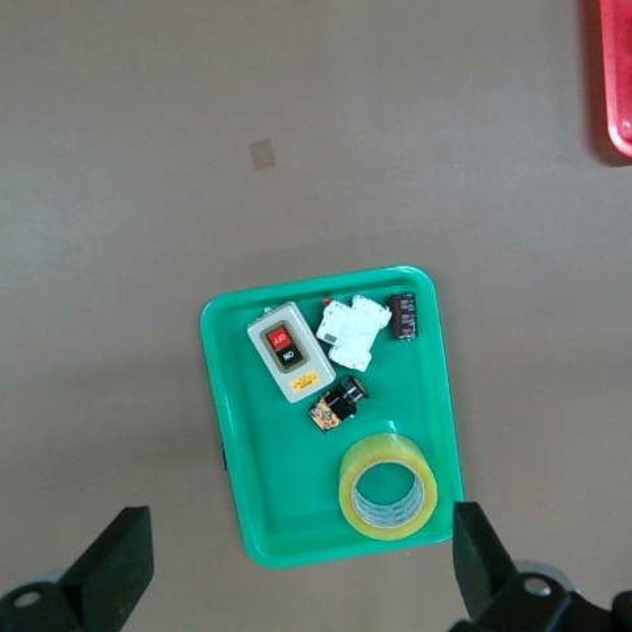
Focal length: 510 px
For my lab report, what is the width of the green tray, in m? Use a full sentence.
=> Edge to edge, the green tray spans 0.262 m.
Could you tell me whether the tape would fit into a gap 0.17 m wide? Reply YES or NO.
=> YES
